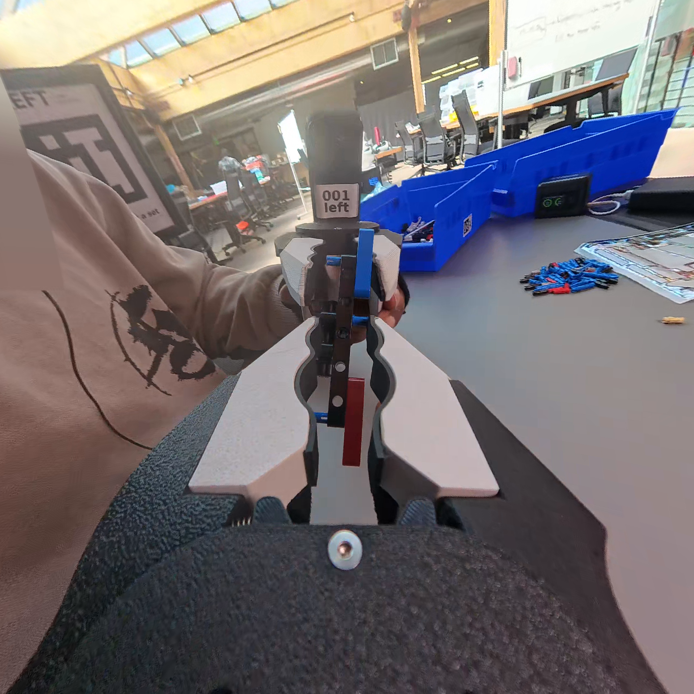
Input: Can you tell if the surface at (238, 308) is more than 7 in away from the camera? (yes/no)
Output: yes
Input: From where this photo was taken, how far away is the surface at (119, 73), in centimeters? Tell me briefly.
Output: In this image, the depth of the surface at (119, 73) is roughly 495.5 cm.
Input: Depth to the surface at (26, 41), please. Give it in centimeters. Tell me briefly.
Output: The distance from the camera to the surface at (26, 41) is 371.4 cm.
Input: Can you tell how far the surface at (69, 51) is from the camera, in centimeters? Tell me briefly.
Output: The depth of the surface at (69, 51) is 383.5 cm.
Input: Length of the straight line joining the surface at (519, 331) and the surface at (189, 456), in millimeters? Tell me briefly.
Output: Straight-line distance, the surface at (519, 331) to the surface at (189, 456): 322 mm.
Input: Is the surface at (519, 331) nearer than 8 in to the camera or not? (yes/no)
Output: no
